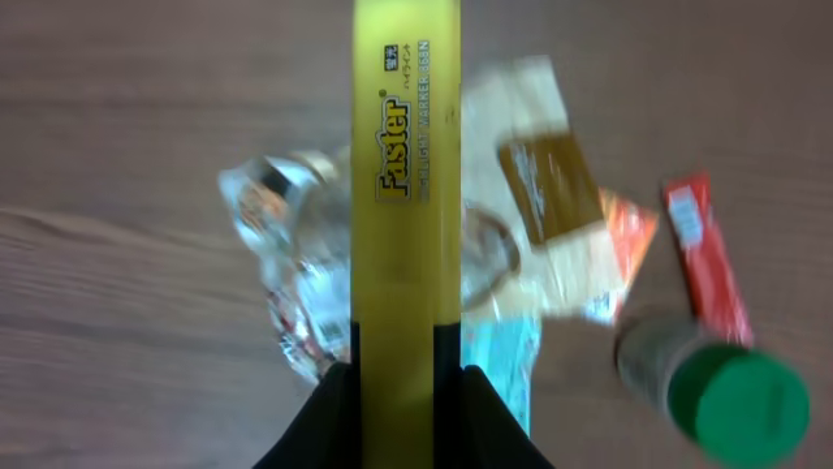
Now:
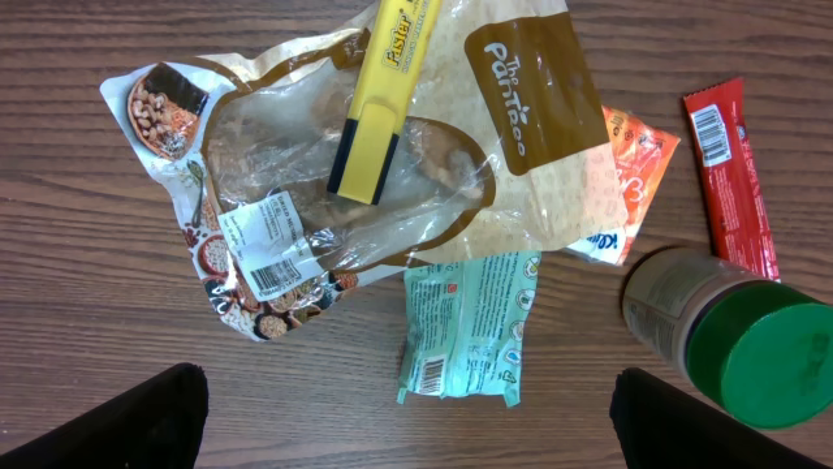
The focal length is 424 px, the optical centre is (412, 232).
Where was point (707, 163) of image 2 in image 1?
[685, 244]
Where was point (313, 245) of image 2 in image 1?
hidden
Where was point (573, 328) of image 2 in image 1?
[577, 378]
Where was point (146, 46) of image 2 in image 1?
[251, 141]
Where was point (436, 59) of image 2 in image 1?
[475, 162]
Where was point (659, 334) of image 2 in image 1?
[647, 383]
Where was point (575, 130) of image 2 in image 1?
[580, 219]
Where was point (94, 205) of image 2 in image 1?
[192, 260]
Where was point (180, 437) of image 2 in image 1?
on the gripper
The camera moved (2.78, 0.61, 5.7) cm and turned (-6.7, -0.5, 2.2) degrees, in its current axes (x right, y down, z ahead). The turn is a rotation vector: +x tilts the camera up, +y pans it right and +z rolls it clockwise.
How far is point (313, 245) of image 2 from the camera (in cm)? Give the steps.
In image 1: hidden, so can't triangulate
Depth ~ 20.6 cm
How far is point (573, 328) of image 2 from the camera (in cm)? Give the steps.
In image 1: (577, 378)
Lens distortion: small
Without the rotation = (577, 378) rotated by (6.7, 0.5, -2.2) degrees = (580, 319)
Parallax in y = 319 - 328 = -9 px, too small to triangulate
Depth ~ 27.1 cm
